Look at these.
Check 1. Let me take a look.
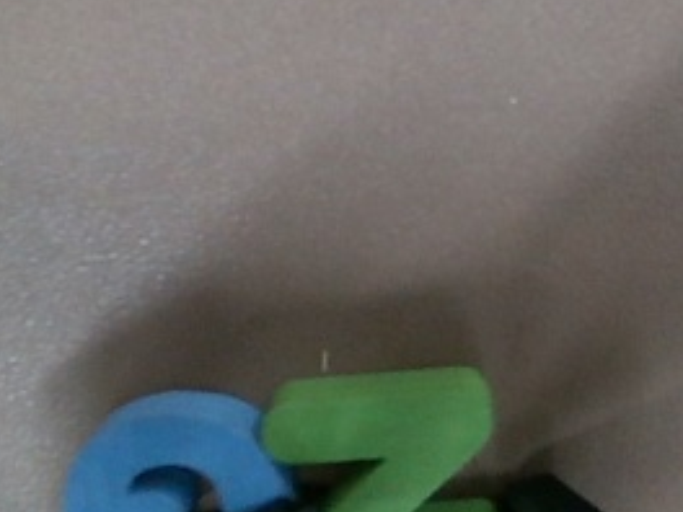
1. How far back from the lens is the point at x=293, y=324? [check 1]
The depth is 14.6 centimeters.
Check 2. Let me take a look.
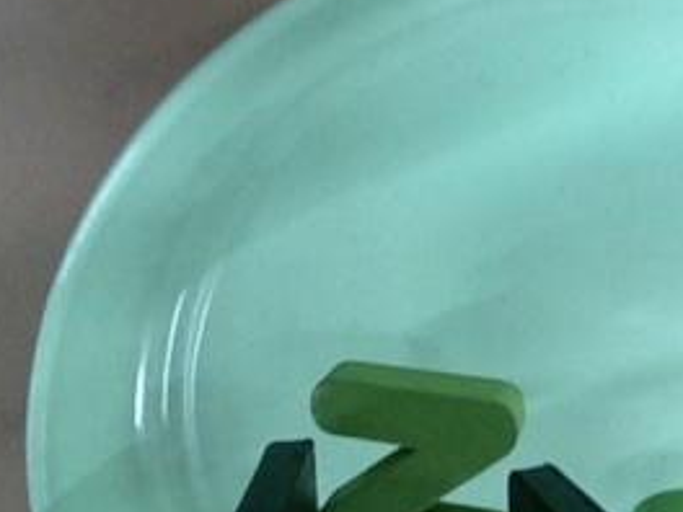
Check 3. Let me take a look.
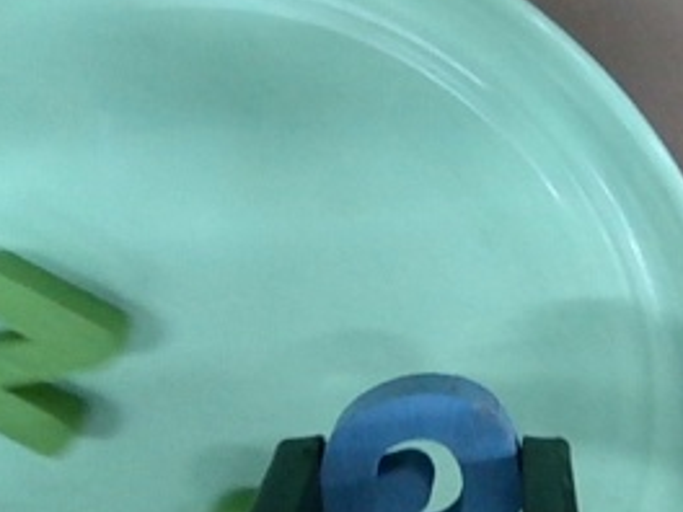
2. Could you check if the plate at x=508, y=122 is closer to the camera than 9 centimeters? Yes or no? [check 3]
No.
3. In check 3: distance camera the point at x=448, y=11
About 16.0 centimeters from the camera.
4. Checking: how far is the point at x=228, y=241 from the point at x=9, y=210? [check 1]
approx 3.1 centimeters
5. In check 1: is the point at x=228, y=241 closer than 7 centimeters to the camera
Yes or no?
No.
